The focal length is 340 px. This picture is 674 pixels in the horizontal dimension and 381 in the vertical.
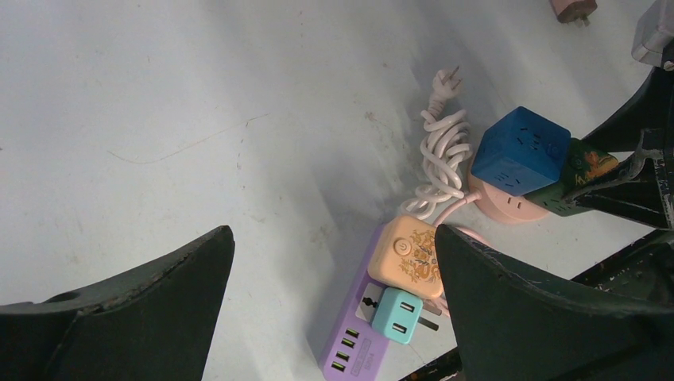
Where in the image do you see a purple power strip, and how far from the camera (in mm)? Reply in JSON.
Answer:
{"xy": [350, 349], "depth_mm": 311}

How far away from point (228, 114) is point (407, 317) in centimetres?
27.0

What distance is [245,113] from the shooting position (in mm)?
371

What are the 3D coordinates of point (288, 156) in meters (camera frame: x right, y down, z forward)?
(-0.055, -0.037, 0.369)

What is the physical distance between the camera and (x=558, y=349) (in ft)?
0.21

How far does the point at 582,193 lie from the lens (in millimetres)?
301

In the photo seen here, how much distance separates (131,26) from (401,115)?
31.5cm

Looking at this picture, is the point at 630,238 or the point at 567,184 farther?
the point at 630,238

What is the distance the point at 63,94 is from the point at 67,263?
17.1 cm

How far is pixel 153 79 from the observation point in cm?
36.2

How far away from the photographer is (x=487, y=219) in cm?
39.2

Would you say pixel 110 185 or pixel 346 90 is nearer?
pixel 110 185

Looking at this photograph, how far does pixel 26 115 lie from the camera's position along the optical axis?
1.095 feet

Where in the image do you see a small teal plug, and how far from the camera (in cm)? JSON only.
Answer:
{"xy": [400, 315], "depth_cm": 27.9}

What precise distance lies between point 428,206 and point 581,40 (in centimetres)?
35.1

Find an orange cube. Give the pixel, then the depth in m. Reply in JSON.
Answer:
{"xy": [408, 257], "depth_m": 0.275}

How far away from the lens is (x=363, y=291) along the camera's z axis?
324 mm

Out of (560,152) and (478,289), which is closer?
(478,289)

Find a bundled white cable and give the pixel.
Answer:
(443, 155)

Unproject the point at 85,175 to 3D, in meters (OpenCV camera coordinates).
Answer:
(-0.249, -0.015, 0.332)

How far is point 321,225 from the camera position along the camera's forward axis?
0.36m
